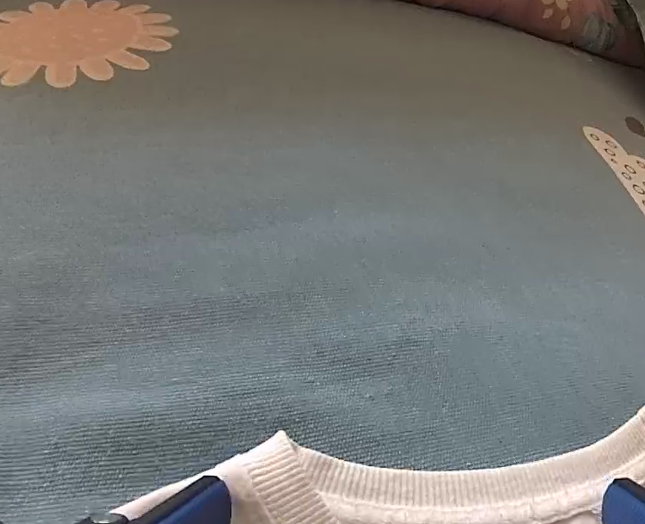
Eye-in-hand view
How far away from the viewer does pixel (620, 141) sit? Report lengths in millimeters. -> 387 millimeters
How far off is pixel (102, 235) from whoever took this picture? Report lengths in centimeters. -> 21.5 centimeters
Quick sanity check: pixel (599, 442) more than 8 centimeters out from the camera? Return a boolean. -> true
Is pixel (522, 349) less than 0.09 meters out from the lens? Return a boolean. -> false
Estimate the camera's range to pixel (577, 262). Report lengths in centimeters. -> 26.3 centimeters
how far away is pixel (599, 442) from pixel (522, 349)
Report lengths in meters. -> 0.048 meters
